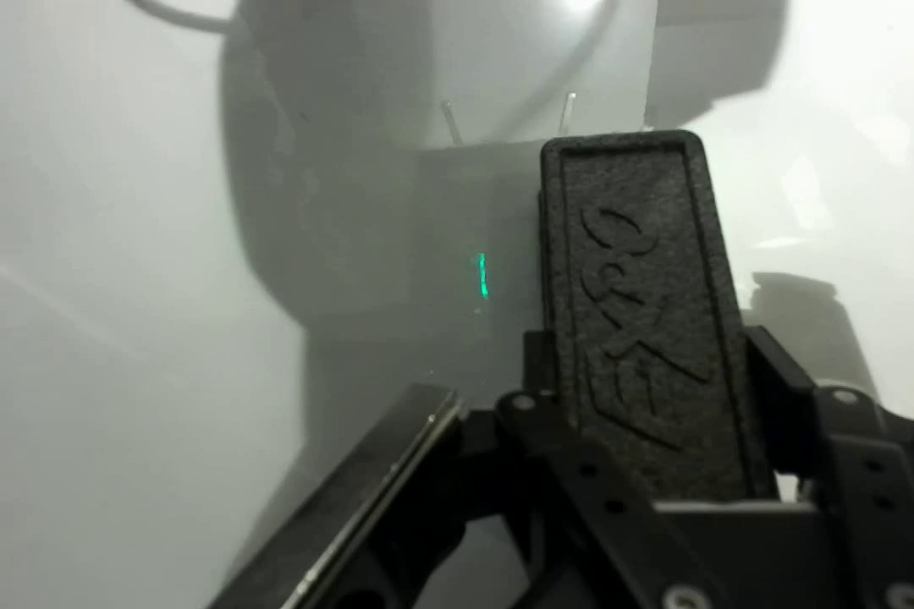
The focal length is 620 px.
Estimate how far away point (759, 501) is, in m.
0.14
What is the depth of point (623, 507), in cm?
8.7
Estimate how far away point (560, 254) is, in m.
0.17
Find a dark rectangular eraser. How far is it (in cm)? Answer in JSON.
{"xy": [635, 255], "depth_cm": 17.2}
